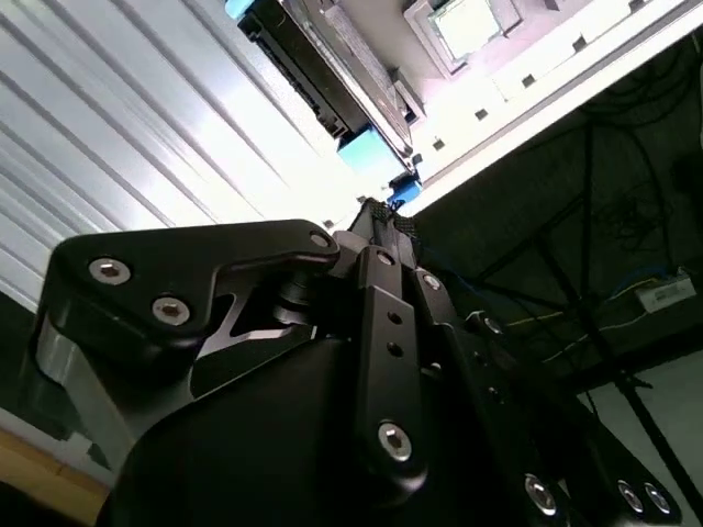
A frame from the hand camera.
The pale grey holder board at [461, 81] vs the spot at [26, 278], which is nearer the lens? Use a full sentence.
Between the pale grey holder board at [461, 81] and the spot at [26, 278], the one closer to the camera is the pale grey holder board at [461, 81].

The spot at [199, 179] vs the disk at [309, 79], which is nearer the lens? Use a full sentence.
Between the spot at [199, 179] and the disk at [309, 79], the one closer to the camera is the disk at [309, 79].

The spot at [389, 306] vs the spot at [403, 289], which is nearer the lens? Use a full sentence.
Between the spot at [389, 306] and the spot at [403, 289], the one closer to the camera is the spot at [389, 306].

